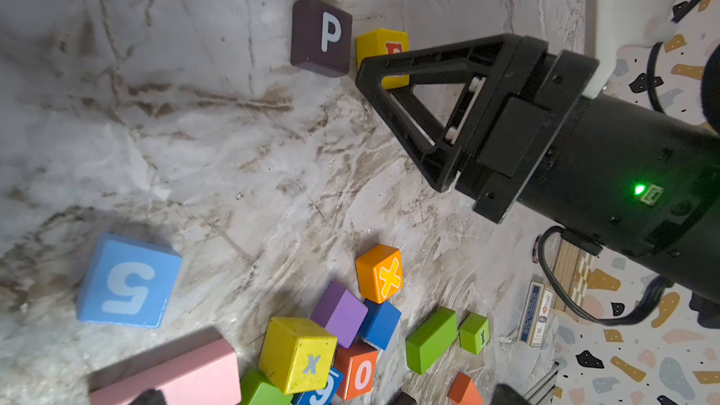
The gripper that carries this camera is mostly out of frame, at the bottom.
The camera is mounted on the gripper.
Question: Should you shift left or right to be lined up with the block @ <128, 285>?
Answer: Left

